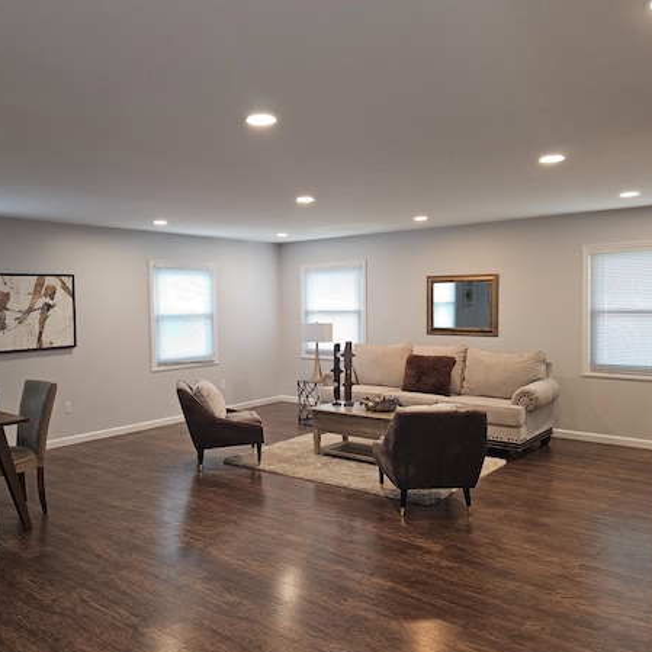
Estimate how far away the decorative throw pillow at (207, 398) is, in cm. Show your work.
Opposite edges: (195, 382), (226, 413)
Real size ≈ 39.7 cm
Size in the image = √((226 - 195)² + (413 - 382)²) = 44 px
Focal length ≈ 620 px
Depth = focal length × real size / size in the image = 620 × 39.7 / 44 = 559.4 cm
